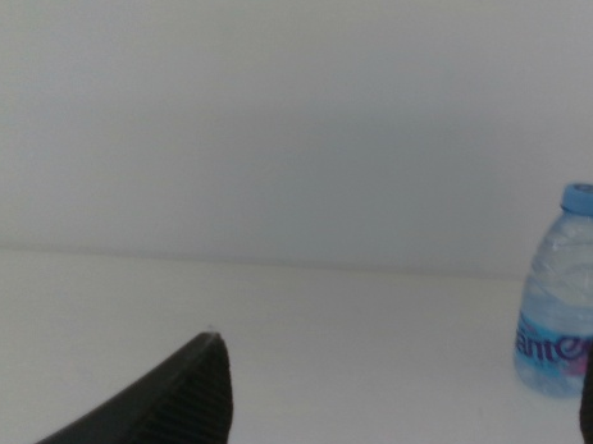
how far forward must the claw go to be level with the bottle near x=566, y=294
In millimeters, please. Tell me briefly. About 277 millimeters.
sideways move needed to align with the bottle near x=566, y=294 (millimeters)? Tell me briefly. That's 130 millimeters to the right.
